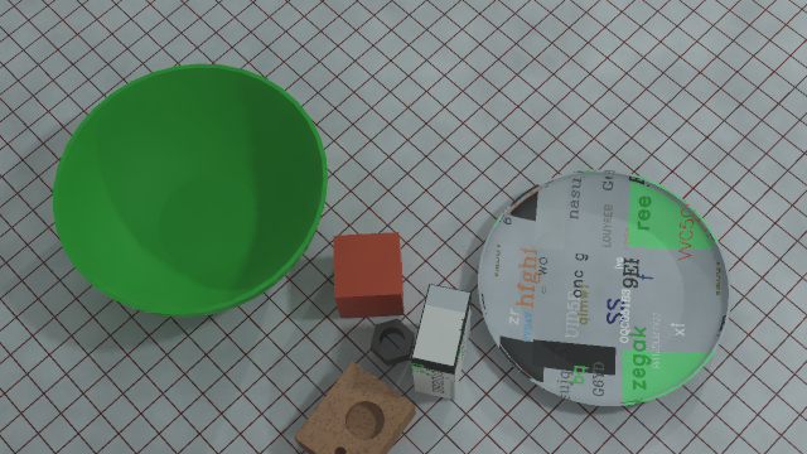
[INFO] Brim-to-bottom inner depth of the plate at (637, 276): 15 millimeters
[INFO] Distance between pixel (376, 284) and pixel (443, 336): 71 millimeters
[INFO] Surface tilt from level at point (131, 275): 49 deg
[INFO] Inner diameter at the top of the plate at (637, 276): 162 millimeters
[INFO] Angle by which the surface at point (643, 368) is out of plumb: 75 deg
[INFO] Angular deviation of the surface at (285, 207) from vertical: 52 deg
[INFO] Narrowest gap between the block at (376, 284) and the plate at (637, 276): 50 millimeters
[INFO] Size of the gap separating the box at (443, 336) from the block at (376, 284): 19 millimeters
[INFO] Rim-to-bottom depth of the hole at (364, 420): 8 millimeters
